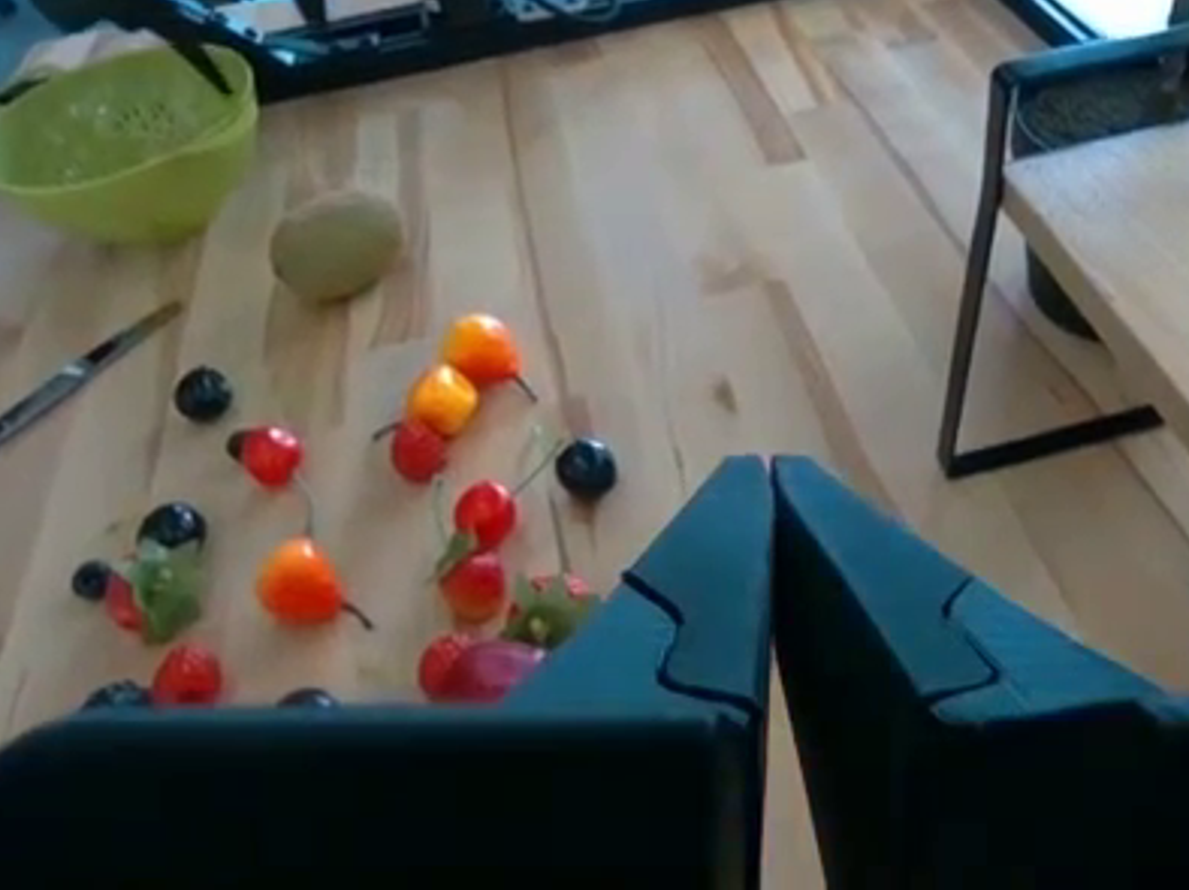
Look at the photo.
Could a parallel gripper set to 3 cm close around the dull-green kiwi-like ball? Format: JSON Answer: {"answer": false}
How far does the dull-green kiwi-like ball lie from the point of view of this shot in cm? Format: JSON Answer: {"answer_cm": 49.6}
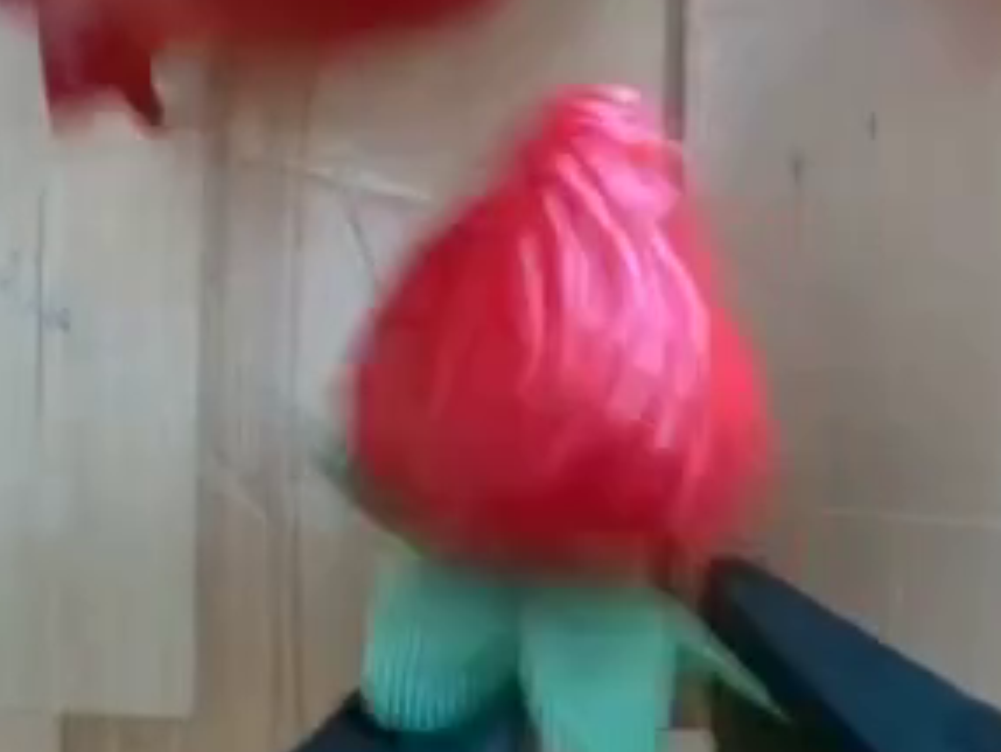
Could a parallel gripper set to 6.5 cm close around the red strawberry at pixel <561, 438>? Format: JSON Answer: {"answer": true}
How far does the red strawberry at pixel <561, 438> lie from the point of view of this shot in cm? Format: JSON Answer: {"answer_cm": 9.2}
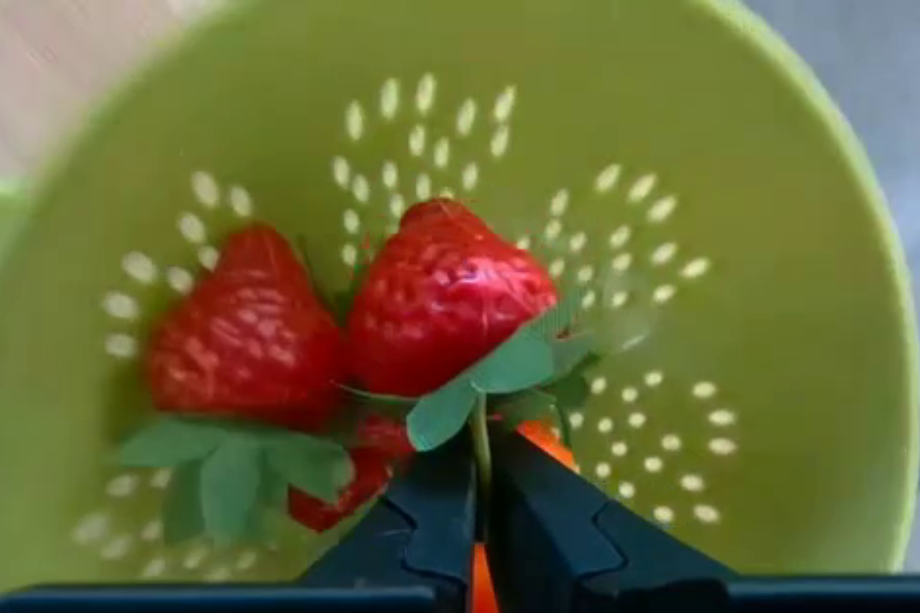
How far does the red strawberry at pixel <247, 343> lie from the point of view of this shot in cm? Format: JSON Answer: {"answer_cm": 9.7}
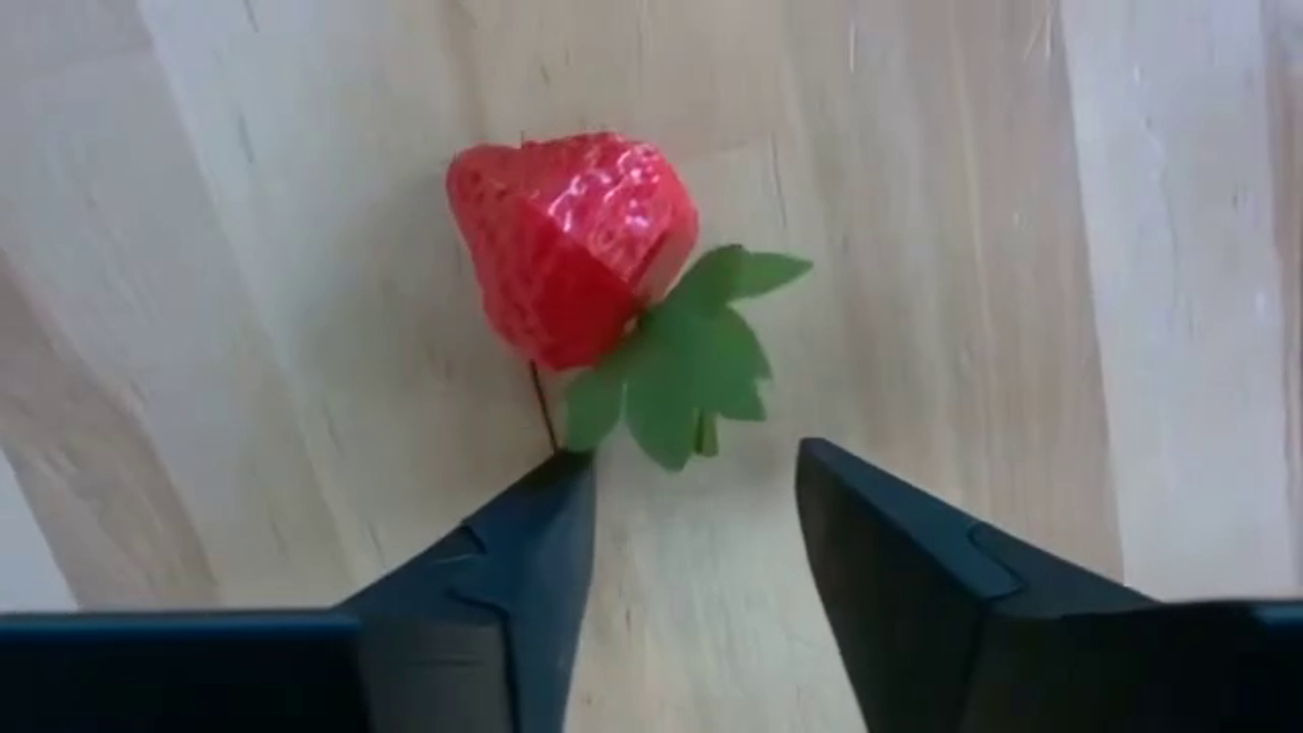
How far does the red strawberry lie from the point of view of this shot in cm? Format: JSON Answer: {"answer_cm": 8.2}
